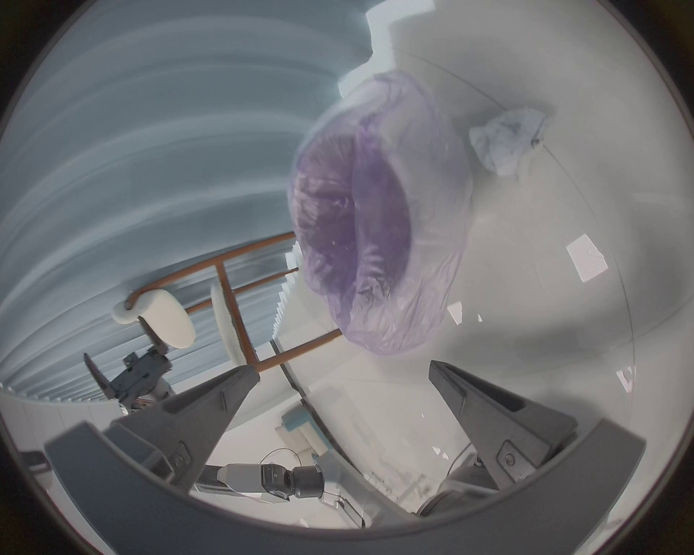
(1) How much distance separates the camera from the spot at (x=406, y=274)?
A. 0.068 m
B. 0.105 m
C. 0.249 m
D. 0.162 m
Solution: D
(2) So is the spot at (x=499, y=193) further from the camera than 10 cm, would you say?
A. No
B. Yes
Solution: B
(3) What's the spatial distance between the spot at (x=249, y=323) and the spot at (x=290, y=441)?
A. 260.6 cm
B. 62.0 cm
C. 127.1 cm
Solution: A
